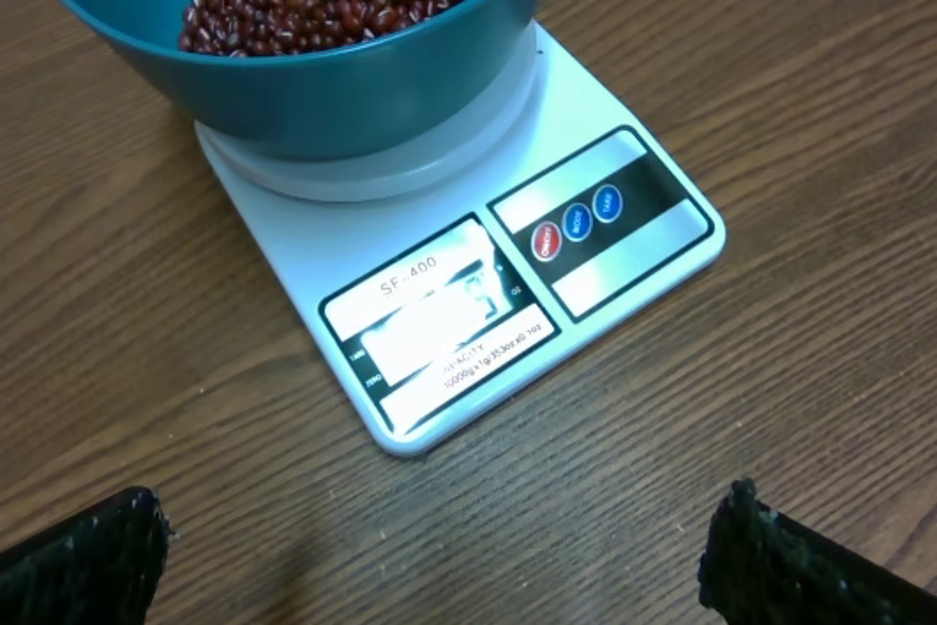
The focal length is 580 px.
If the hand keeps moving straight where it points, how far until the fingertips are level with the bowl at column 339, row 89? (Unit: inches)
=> 4
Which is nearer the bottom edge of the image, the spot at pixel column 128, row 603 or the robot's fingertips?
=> the spot at pixel column 128, row 603
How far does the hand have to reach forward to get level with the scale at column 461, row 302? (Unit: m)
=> 0.12
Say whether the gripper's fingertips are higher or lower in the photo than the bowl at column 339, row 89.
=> lower
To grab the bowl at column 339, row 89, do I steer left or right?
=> left
